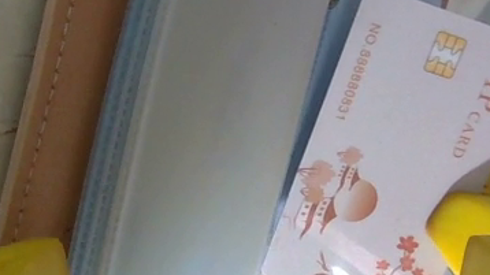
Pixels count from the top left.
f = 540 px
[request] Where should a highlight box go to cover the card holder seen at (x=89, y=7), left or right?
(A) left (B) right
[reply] (A)
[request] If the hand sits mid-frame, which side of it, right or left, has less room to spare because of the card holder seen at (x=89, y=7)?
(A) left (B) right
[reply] (A)
